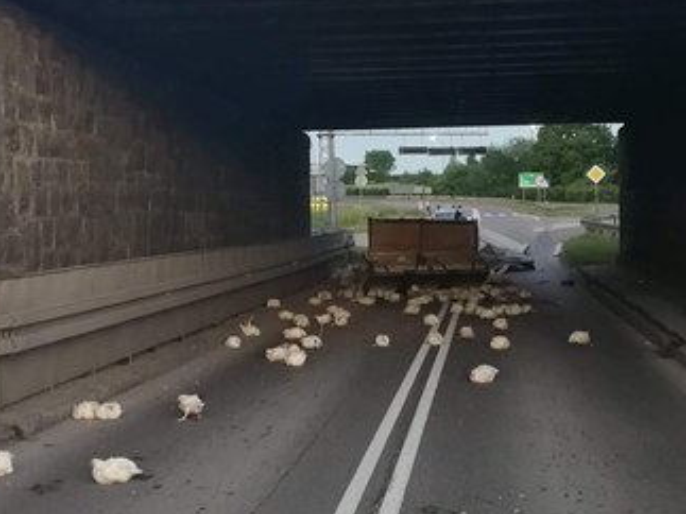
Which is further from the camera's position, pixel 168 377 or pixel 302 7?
pixel 302 7

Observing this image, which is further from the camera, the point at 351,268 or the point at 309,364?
the point at 351,268

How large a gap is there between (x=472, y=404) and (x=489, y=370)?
3.47ft

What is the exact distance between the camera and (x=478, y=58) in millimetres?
16966

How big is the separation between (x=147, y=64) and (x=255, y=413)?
7.88 m

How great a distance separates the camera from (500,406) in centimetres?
866

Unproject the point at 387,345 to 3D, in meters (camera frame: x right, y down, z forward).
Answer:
(0.57, 1.13, 12.38)

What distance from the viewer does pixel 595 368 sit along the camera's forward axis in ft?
35.1

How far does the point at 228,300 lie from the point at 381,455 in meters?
8.57

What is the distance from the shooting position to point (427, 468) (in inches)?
259

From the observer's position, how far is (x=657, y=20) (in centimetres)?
1323

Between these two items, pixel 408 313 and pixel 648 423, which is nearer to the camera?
pixel 648 423

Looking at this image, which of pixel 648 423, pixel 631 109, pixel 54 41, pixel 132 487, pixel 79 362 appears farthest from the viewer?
pixel 631 109

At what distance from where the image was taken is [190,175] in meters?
16.6

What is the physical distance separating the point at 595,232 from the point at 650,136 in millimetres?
20444

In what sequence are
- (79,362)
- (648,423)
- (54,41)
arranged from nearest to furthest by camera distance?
1. (648,423)
2. (79,362)
3. (54,41)

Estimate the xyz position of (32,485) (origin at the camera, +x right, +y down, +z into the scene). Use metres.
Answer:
(-1.97, 1.44, 6.21)

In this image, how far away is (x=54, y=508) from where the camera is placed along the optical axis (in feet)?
18.8

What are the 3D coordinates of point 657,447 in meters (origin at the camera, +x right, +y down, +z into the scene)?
(2.35, 1.42, 7.19)

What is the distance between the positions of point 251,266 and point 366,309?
2188 millimetres

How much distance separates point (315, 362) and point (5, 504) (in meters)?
5.63

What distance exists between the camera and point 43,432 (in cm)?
770

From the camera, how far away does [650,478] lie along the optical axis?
20.9ft
